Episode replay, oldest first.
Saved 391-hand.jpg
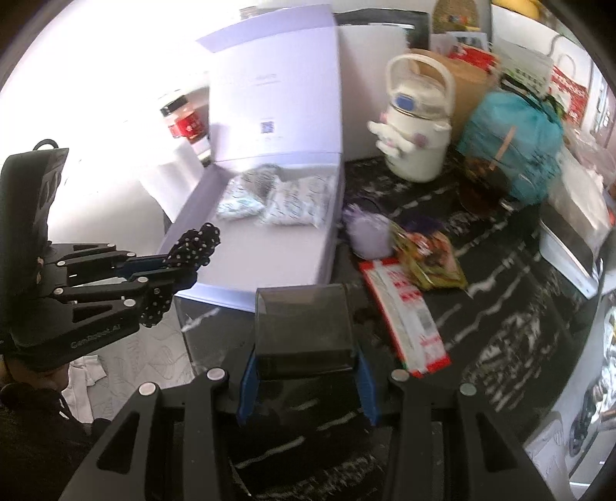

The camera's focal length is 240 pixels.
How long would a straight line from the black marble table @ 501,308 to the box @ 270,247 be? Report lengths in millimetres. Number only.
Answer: 318
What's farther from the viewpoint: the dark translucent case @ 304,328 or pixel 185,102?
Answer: pixel 185,102
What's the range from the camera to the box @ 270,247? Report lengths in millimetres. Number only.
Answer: 317
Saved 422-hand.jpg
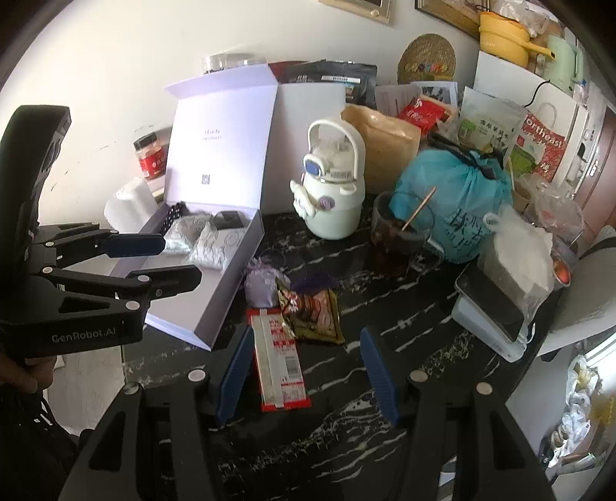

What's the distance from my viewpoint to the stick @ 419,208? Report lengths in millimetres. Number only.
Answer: 307
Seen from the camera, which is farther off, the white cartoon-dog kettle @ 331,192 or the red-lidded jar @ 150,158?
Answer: red-lidded jar
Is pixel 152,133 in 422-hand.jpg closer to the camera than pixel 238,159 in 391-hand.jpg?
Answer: No
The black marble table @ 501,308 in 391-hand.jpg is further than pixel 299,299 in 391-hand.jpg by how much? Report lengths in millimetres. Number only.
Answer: 110
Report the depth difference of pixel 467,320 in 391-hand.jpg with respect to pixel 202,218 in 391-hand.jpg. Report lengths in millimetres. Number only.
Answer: -139
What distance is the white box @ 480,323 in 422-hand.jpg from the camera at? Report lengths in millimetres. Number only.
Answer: 277
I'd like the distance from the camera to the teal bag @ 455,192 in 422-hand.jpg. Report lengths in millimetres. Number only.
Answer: 281
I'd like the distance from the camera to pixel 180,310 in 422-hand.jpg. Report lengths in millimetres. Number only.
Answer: 330
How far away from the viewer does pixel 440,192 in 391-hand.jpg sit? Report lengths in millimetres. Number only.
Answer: 318
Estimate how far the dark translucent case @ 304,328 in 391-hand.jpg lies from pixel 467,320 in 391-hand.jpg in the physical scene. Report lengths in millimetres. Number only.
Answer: 228
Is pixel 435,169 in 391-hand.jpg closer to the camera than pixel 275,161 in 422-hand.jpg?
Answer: Yes
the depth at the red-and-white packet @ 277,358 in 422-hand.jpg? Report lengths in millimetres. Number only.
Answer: 276
